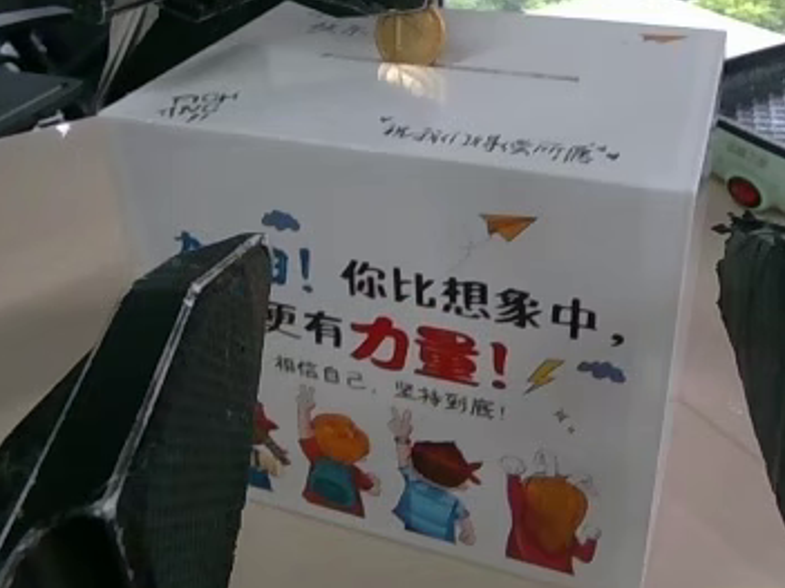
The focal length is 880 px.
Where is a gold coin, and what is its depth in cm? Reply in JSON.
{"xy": [410, 34], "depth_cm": 26.8}
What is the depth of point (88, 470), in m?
0.062
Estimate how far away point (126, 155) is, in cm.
25.4
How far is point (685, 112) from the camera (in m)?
0.226
